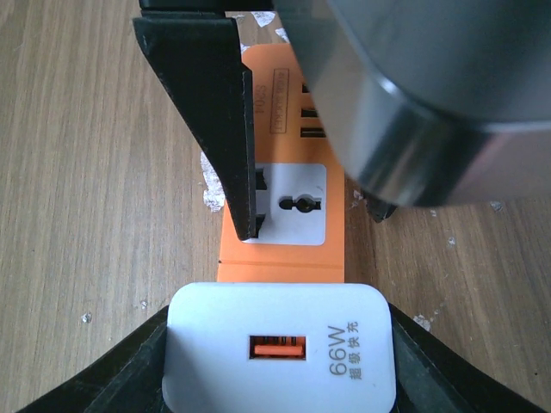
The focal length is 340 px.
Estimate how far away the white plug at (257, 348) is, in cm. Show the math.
Real span ~ 4.9 cm
Endpoints: (166, 348), (392, 348)
Span in the image = 392 - 166 = 226 px
Depth = focal length * real span / span in the image = 340 * 4.9 / 226 = 7.4 cm
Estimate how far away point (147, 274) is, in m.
0.16
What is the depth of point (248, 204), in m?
0.11
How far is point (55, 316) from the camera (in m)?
0.16
